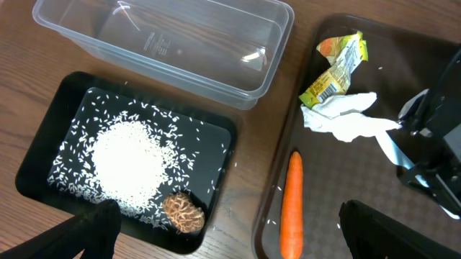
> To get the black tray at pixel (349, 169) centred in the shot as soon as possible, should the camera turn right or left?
right
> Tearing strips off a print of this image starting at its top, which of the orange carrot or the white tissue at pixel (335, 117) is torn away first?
the white tissue
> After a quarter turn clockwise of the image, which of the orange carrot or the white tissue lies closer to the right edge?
the white tissue
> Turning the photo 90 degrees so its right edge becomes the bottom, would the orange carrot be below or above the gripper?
below
